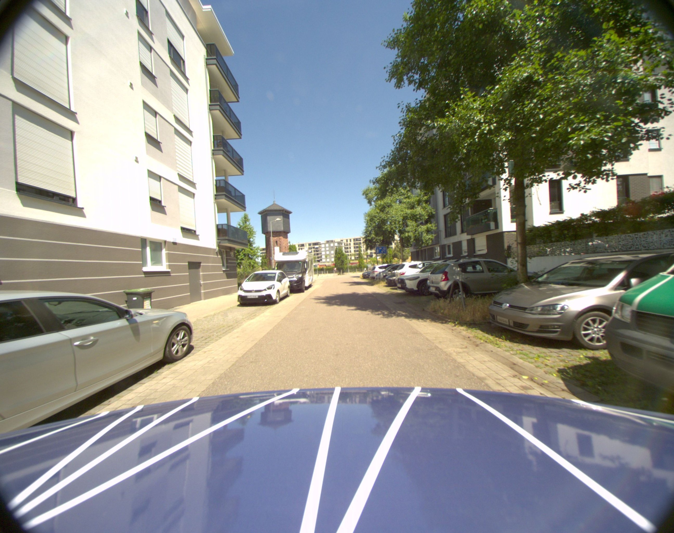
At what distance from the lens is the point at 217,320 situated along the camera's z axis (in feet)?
26.5

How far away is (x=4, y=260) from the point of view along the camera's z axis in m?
5.38

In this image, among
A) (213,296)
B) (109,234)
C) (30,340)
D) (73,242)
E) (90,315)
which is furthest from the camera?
(213,296)

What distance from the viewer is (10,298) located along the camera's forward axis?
547cm

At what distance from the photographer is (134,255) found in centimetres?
881

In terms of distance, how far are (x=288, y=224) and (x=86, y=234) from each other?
5389cm

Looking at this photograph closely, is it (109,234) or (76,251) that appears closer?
(76,251)

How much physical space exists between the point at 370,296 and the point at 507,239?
31.3 ft

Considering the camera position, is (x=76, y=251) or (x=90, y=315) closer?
(x=90, y=315)

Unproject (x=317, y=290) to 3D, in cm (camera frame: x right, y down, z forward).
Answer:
(-155, 155, 1749)

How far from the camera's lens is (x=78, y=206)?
278 inches

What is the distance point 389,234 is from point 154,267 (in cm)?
1532

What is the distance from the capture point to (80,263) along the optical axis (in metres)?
6.99

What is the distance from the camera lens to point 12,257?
18.2 feet

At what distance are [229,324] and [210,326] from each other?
0.54 m

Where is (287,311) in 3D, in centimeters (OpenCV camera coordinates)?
(-202, 167, 941)

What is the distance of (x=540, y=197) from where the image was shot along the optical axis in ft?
46.4

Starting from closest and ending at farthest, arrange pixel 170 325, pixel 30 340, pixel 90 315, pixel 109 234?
pixel 30 340, pixel 90 315, pixel 170 325, pixel 109 234

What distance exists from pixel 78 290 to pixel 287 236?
2139 inches

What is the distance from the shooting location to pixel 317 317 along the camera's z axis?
794 cm

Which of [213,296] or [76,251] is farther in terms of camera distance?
[213,296]

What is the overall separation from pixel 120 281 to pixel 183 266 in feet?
11.2

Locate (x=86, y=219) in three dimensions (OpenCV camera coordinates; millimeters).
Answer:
(-7704, -1528, 7230)
